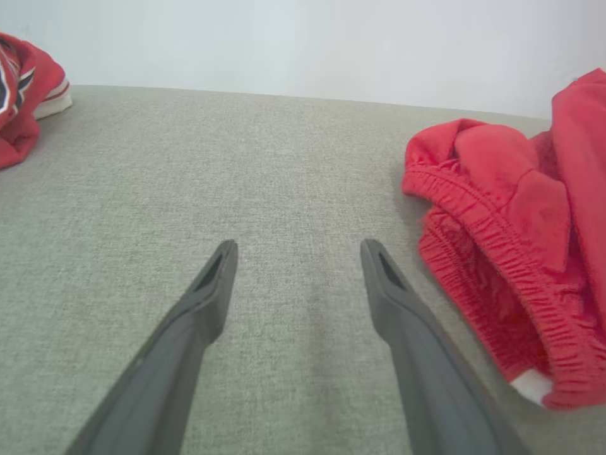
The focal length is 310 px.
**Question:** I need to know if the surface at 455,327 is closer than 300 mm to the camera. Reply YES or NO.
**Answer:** YES.

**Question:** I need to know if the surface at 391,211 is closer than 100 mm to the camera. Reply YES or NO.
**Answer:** NO.

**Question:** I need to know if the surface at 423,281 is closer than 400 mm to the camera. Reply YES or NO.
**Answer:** YES.

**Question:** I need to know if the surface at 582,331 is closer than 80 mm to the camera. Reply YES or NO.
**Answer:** NO.

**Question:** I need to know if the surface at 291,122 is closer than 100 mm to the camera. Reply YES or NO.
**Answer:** NO.

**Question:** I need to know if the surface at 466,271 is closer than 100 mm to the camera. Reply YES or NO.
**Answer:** NO.

